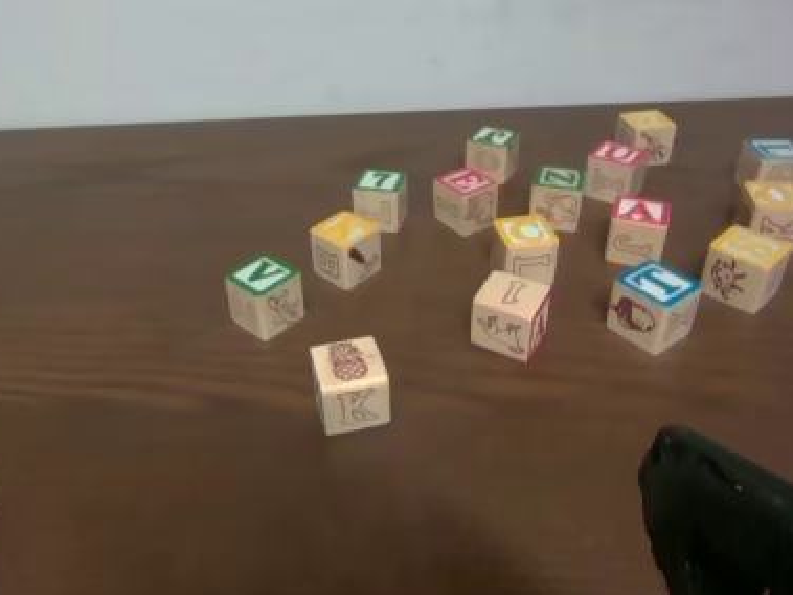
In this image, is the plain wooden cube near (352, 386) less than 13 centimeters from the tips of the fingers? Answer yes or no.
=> No
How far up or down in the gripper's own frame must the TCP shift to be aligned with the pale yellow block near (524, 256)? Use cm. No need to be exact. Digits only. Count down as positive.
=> 10
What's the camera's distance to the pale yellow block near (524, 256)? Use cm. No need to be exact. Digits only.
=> 37
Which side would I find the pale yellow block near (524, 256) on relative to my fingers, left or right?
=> right
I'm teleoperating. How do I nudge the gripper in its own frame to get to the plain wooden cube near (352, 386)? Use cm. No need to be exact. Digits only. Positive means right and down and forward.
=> (2, 12, 16)
